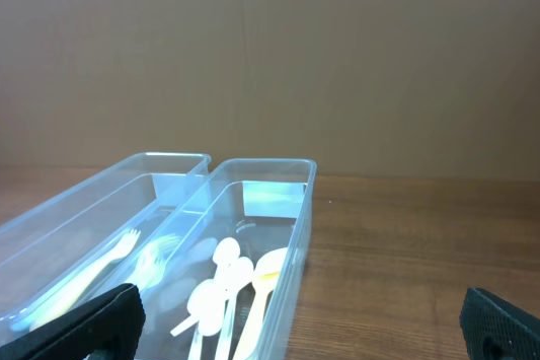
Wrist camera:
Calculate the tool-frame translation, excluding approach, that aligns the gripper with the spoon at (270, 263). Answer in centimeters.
3.9 cm to the left and 17.5 cm down.
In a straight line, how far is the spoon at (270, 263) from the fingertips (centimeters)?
Roughly 29.8 cm.
